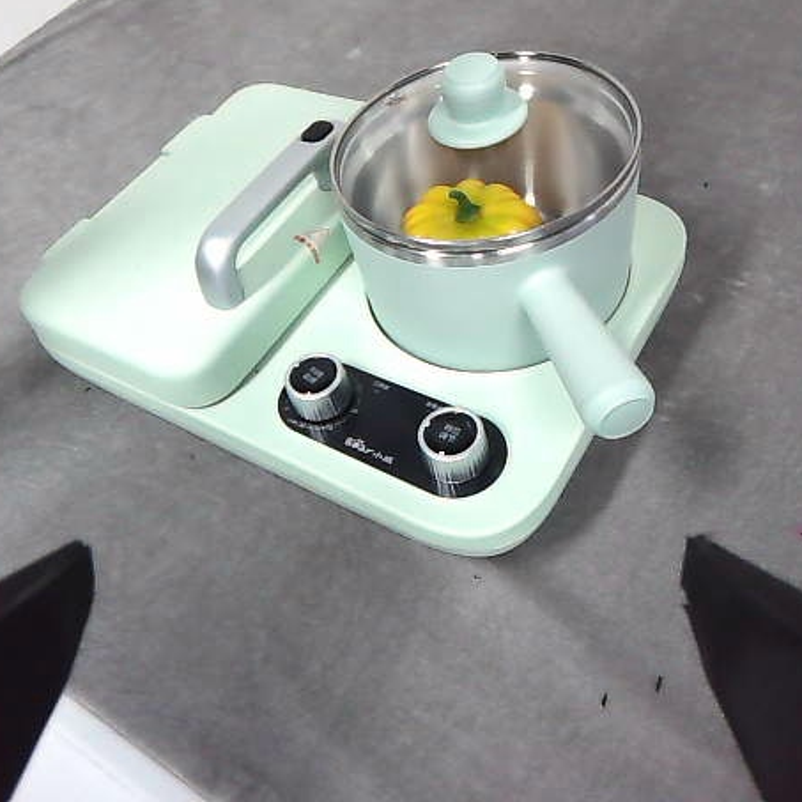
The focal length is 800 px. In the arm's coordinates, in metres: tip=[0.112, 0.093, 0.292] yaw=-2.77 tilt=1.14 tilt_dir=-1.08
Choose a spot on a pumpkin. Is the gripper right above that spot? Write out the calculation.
Pumpkin: pixel (471, 211)
Spot straight below the gripper: below the picture
Error right in the picture ≈ 0.010 m
Error up in the picture ≈ 0.272 m
Picture right, in the arm's axes = (cos(yaw), sin(yaw)) = (cos(-2.77), sin(-2.77)) = (-0.932, -0.363)
Picture up, in the arm's axes = (-sin(yaw), cos(yaw)) = (0.363, -0.932)
Move = error right × picture right + error up × picture up = 0.010 × (-0.932, -0.363) + 0.272 × (0.363, -0.932) = (0.089, -0.257) m
New position = tip + move = (0.112, 0.093) + (0.089, -0.257) = (0.201, -0.164) m
Length of the move = √(0.089² + (-0.257)²) = 0.272 m
Lined up (within 0.02 m)? 0.272 ≥ 0.02, so no
